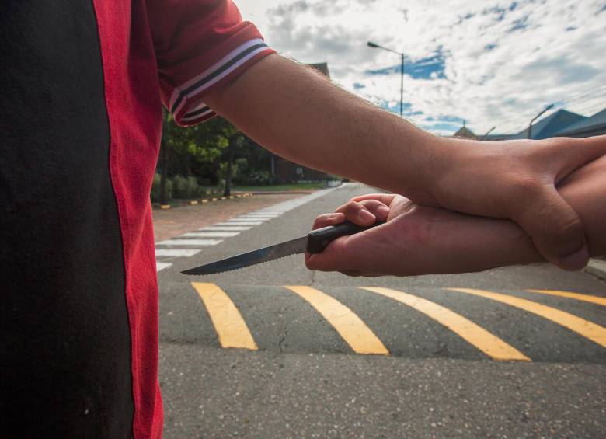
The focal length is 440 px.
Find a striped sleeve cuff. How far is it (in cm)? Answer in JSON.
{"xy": [213, 80], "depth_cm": 56.5}
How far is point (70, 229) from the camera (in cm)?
44.9
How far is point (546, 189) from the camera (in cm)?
47.4
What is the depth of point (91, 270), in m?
0.462
